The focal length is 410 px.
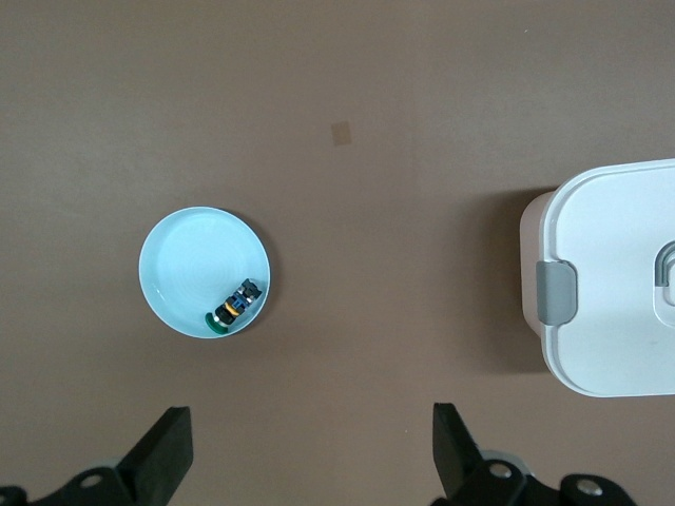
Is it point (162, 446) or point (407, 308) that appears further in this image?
point (407, 308)

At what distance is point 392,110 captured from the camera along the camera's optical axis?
1.747 ft

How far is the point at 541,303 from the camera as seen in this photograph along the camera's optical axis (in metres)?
0.41

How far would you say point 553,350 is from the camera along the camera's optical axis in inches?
16.44

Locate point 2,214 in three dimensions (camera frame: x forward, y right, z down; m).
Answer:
(0.582, -0.486, -0.062)

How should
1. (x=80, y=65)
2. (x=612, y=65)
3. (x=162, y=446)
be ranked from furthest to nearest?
(x=80, y=65), (x=612, y=65), (x=162, y=446)

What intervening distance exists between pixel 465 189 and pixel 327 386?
33.8 cm

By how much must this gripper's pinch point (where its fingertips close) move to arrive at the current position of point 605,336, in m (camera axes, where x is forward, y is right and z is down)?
(0.244, 0.277, 0.018)

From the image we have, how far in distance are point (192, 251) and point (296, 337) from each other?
0.627 feet

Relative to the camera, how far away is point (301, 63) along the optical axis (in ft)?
1.74

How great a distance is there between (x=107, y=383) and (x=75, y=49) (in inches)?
18.70

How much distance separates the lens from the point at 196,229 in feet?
1.86

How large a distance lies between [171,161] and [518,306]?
517mm

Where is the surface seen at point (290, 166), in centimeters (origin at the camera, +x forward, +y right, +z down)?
(55.1, -6.8, -12.3)

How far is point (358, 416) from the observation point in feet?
1.96

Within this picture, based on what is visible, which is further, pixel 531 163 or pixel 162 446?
pixel 531 163

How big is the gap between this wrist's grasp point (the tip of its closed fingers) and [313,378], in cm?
44.4

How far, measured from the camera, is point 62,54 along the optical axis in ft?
1.79

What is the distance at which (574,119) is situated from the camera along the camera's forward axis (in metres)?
0.52

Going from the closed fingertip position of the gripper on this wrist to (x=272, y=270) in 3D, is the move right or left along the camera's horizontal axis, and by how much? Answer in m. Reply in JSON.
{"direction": "left", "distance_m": 0.085}

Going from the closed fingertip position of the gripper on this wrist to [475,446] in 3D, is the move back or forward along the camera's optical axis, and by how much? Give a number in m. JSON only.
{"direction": "back", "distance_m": 0.047}

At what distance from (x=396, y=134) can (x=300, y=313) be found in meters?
0.28

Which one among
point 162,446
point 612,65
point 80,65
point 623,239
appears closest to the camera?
point 162,446

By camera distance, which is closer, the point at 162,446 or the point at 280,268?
the point at 162,446

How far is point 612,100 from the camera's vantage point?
516 millimetres

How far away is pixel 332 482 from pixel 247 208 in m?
0.43

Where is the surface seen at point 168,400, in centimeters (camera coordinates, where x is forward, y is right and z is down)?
(61.1, -25.9, 21.4)
